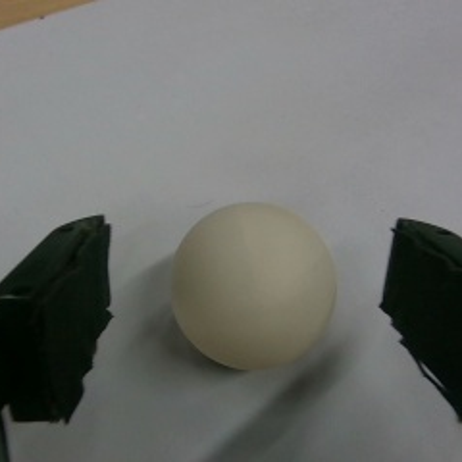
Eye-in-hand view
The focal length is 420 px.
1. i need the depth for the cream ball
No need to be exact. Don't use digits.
Nine centimetres.
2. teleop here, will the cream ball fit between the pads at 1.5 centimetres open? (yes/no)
No.
